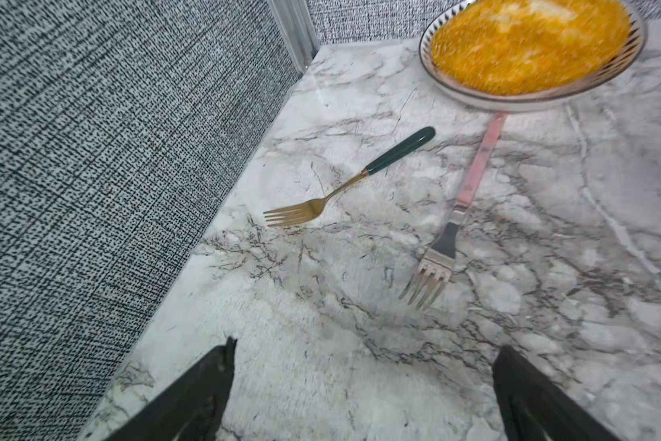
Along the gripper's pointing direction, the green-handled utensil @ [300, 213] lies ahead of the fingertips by seven inches.
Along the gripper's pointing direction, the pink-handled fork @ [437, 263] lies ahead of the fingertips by four inches.
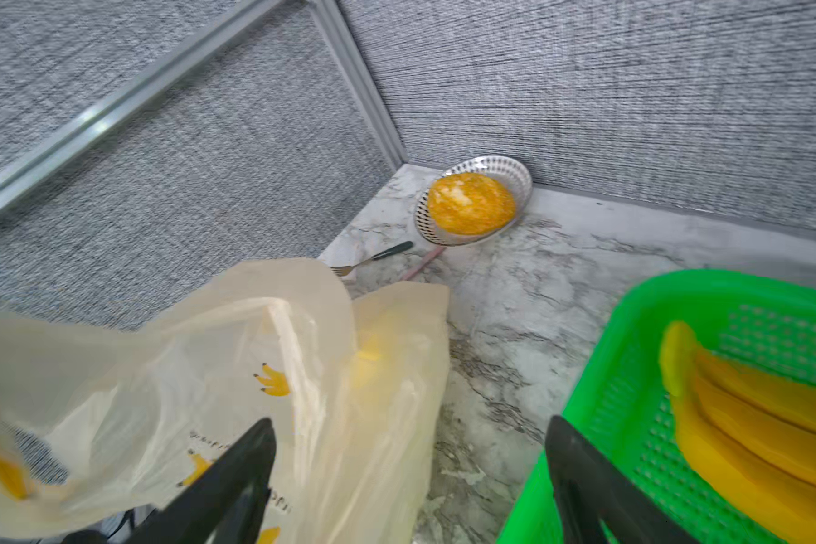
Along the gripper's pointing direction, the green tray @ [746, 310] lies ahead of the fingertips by five inches.
